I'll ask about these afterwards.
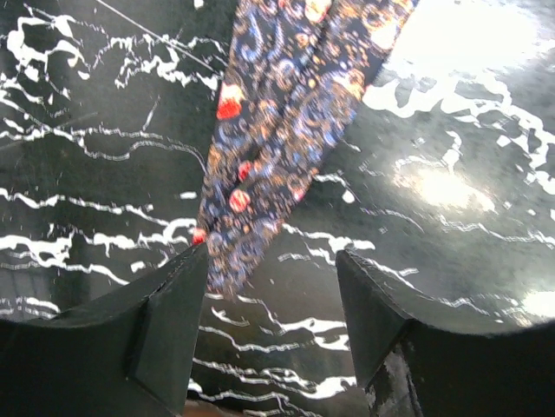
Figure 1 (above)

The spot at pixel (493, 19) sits 15.2cm from the camera.
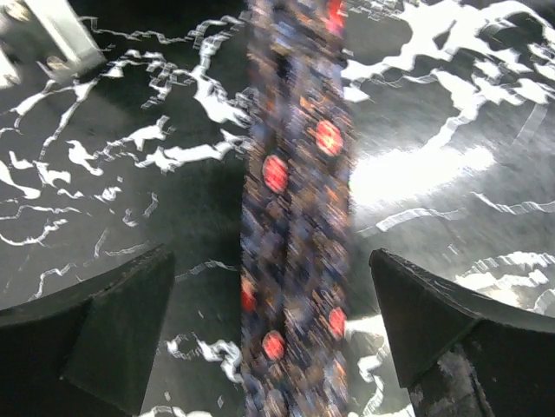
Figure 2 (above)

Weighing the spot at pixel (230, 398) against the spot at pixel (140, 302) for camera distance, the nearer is the spot at pixel (140, 302).
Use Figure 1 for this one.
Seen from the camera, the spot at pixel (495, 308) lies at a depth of 21.3cm.
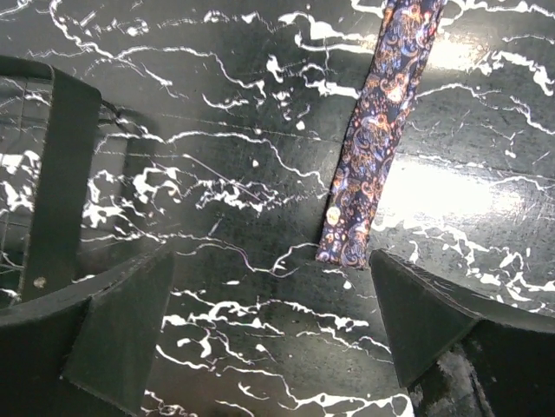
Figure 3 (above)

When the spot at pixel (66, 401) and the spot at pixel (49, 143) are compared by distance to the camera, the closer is the spot at pixel (66, 401).
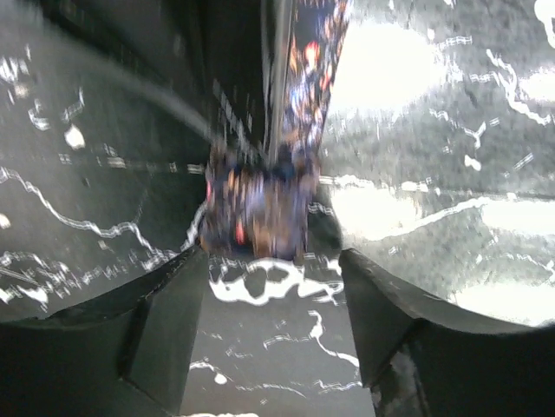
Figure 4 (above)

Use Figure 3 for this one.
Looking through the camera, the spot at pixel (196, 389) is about 29.2cm away.
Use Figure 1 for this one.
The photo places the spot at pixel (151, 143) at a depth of 19.5cm.
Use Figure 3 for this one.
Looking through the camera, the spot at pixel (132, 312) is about 10.6cm away.
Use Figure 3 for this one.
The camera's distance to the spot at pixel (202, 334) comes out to 29.1cm.
